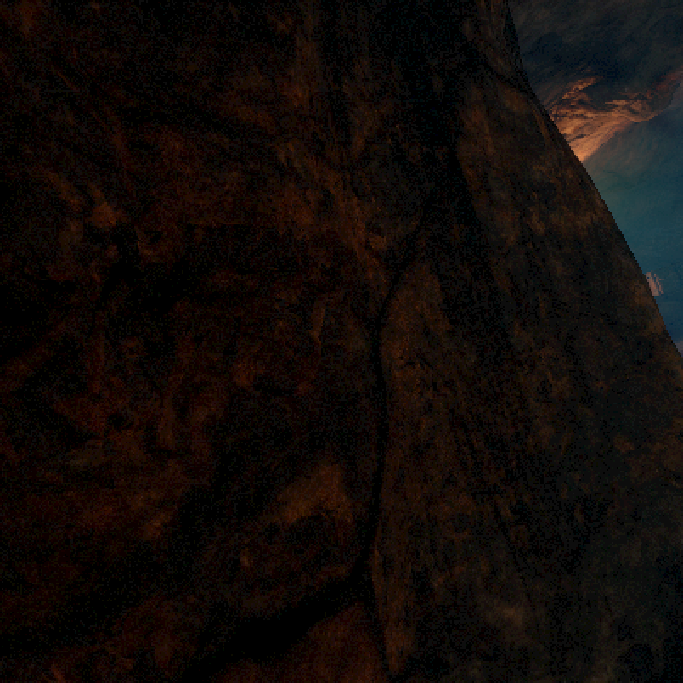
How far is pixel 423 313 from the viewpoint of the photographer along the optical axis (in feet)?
8.48

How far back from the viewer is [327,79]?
86.2 inches

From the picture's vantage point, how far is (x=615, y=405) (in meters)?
3.36

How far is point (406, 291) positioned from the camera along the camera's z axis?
2.49 meters

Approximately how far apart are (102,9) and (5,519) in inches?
51.6

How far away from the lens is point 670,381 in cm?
363

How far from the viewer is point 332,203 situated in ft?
6.41

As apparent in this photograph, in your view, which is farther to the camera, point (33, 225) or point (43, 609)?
point (43, 609)

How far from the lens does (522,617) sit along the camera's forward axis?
2651 mm

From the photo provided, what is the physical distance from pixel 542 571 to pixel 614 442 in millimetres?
952

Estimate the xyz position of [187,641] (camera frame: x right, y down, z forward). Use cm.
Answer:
(-39, 75, 135)

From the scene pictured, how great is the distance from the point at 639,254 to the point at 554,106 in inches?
664

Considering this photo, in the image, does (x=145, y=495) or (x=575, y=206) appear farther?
(x=575, y=206)

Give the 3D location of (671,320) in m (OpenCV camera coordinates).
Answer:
(11.11, -0.75, 19.14)

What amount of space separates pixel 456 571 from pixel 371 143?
6.60ft

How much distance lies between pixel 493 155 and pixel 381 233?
122 cm

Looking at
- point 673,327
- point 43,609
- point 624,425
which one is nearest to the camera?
point 43,609

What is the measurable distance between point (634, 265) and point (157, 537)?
3.75 metres

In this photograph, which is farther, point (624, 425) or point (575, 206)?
point (575, 206)

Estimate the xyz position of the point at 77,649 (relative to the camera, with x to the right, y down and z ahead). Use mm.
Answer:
(-612, 710, 1230)

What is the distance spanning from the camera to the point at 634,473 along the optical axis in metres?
3.25

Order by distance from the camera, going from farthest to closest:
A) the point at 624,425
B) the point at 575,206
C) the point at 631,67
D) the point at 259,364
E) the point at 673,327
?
1. the point at 673,327
2. the point at 631,67
3. the point at 575,206
4. the point at 624,425
5. the point at 259,364

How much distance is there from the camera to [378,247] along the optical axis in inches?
92.8
